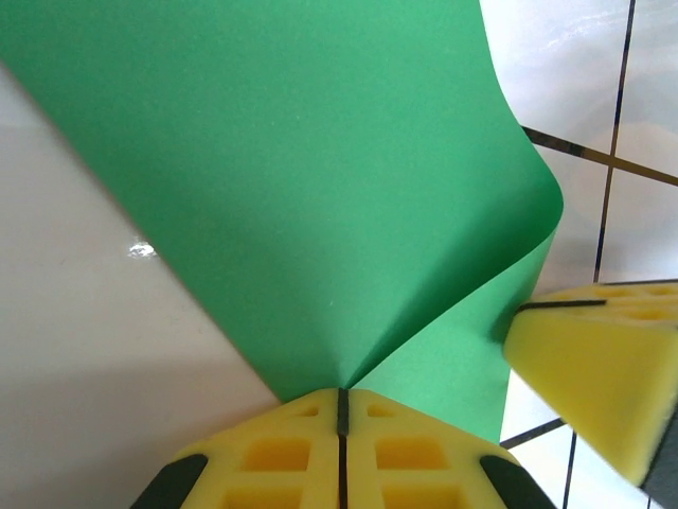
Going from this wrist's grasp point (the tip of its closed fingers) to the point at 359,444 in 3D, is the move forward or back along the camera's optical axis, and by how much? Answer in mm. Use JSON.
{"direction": "back", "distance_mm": 27}

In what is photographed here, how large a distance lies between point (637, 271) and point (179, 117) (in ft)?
0.648

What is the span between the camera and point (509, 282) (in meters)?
0.121

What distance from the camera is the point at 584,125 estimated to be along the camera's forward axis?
0.470 ft

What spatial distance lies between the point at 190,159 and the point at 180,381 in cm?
3.9

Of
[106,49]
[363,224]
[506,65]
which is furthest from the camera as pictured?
[506,65]

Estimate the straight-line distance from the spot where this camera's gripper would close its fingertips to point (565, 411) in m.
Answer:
0.053

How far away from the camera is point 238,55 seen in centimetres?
7.3

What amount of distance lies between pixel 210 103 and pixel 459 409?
0.327 ft

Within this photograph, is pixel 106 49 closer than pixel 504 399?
Yes

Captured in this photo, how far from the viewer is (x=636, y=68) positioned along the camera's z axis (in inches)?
6.27

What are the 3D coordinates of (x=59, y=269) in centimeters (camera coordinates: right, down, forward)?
(-4.2, 0.2, 6.3)

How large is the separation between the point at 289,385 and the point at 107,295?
0.040 meters

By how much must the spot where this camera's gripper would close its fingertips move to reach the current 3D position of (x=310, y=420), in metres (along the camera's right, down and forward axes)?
(-0.006, -0.005, -0.019)

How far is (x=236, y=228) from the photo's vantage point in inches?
3.05

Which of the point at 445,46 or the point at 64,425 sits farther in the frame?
the point at 445,46

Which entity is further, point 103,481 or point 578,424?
point 578,424

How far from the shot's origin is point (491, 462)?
61 millimetres

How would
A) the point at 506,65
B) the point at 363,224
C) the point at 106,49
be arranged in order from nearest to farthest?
1. the point at 106,49
2. the point at 363,224
3. the point at 506,65

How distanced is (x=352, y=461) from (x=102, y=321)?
45mm

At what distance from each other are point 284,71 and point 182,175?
0.027m

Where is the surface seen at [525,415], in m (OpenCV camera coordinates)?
(0.065, 0.055, 0.144)

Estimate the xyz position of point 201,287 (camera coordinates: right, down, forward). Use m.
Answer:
(-0.024, 0.006, 0.075)

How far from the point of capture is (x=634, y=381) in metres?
0.086

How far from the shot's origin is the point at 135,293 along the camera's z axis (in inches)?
2.71

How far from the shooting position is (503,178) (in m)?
0.117

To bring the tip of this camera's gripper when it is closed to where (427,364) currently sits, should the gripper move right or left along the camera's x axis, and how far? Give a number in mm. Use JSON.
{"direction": "right", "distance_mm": 22}
